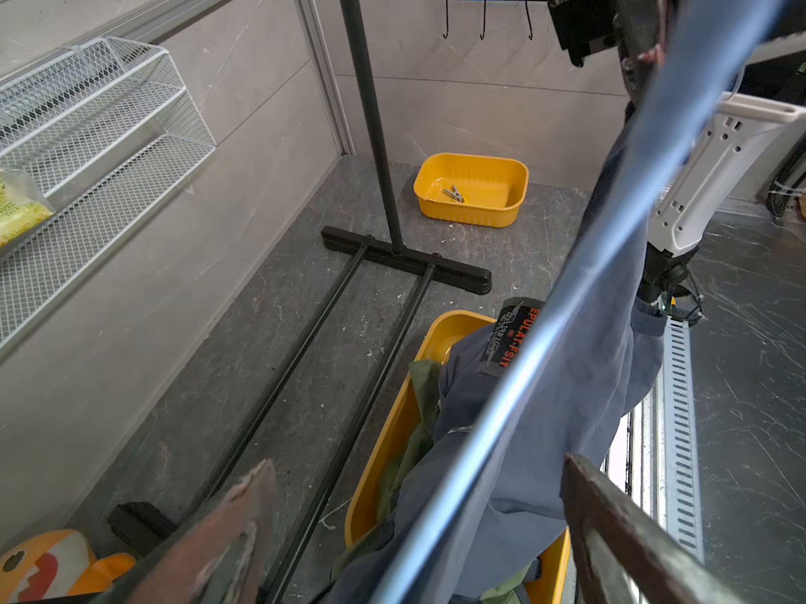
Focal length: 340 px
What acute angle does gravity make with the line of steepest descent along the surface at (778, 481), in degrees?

90

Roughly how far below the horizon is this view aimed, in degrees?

55

